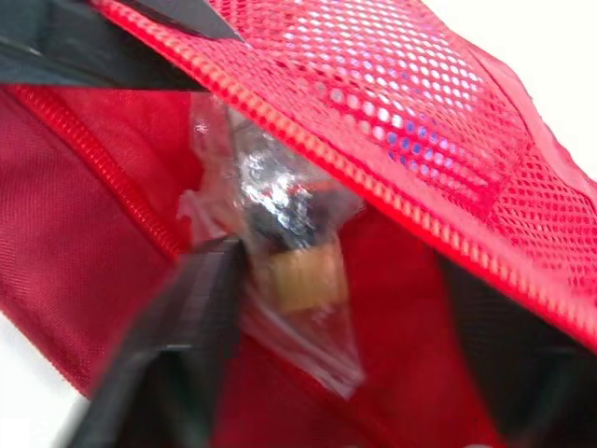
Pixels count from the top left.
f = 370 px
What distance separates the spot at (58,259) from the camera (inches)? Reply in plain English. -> Relative to the camera, the spot at (58,259) sits at a depth of 3.8 inches.
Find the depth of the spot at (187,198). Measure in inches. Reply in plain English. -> The spot at (187,198) has a depth from the camera of 4.2 inches.
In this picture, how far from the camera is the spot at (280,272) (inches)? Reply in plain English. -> From where the picture was taken, the spot at (280,272) is about 3.6 inches away.
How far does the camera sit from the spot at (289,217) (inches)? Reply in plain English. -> The spot at (289,217) sits 3.5 inches from the camera.
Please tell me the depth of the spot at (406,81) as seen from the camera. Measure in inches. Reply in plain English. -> The range from the camera to the spot at (406,81) is 3.7 inches.
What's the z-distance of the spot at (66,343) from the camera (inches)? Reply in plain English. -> Seen from the camera, the spot at (66,343) lies at a depth of 3.6 inches.
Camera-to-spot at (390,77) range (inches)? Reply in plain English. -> From where the picture was taken, the spot at (390,77) is about 3.5 inches away.
